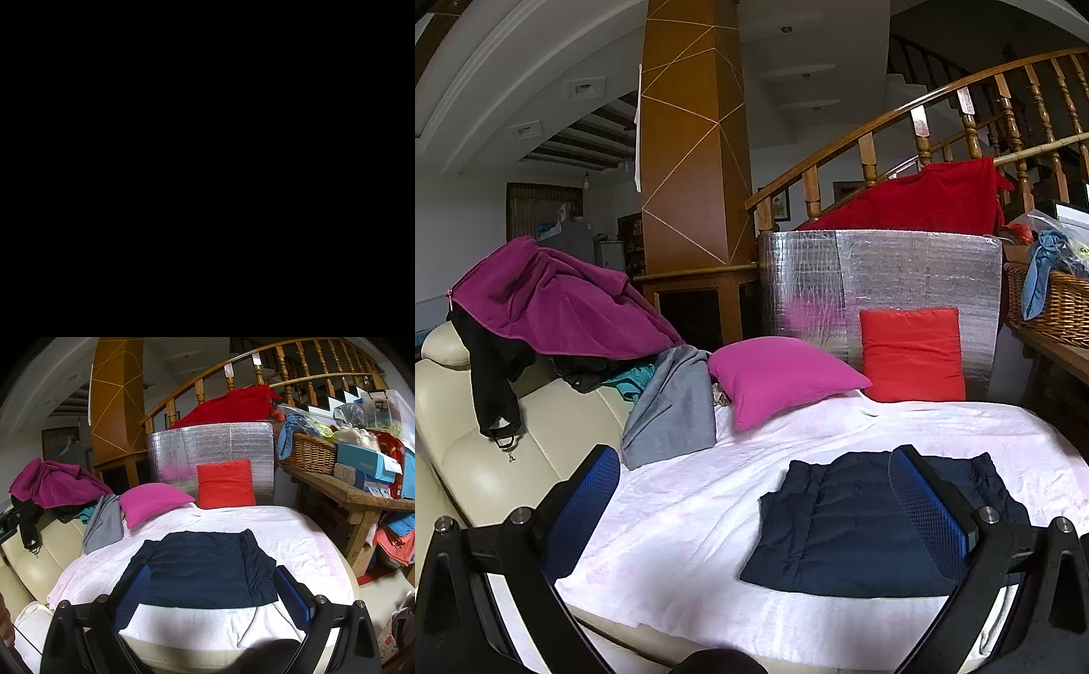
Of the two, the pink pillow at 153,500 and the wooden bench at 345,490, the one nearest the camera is the wooden bench.
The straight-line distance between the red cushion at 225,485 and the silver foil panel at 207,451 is 0.30 m.
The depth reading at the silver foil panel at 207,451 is 1.13 m.
